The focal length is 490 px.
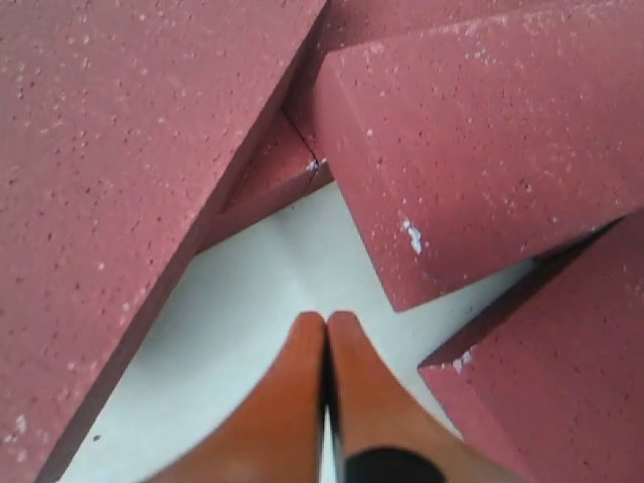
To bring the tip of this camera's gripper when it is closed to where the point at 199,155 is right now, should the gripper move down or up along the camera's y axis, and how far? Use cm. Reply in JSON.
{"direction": "up", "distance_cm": 5.4}

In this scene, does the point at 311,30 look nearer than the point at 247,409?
No

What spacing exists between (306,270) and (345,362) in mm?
206

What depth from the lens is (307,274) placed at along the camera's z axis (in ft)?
0.971

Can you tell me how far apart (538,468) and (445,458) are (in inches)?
8.45

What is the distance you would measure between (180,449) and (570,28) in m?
0.287

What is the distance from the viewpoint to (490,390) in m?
0.244

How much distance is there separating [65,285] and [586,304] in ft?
0.838

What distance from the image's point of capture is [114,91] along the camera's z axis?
17.0cm

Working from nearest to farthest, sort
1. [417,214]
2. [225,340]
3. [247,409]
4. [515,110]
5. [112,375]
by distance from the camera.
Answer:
[247,409] < [112,375] < [417,214] < [515,110] < [225,340]

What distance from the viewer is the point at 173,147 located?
16.9 cm

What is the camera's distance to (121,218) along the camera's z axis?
0.507 ft

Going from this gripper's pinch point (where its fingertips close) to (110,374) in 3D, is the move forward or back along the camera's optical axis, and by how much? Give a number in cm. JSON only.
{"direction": "forward", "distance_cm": 3.7}

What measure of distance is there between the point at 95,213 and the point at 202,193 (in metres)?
0.033

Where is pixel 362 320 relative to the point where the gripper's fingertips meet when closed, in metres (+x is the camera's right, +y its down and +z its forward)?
(0.024, 0.029, 0.176)

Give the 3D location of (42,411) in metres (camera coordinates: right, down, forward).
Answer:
(-0.072, 0.050, 0.130)

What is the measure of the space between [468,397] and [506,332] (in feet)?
0.127

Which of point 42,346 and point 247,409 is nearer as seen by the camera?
point 247,409

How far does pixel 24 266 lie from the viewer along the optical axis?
14.1cm

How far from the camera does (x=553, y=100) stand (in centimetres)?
23.5

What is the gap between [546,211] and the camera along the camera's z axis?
0.213 m

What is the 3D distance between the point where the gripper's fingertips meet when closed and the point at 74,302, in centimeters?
7.5

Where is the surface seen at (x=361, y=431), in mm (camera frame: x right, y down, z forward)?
(6, 30, 70)

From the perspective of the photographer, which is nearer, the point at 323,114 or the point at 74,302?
the point at 74,302

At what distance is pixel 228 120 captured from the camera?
180mm

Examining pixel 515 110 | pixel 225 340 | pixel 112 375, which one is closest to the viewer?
pixel 112 375

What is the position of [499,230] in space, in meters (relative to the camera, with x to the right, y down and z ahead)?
(0.074, 0.005, 0.204)
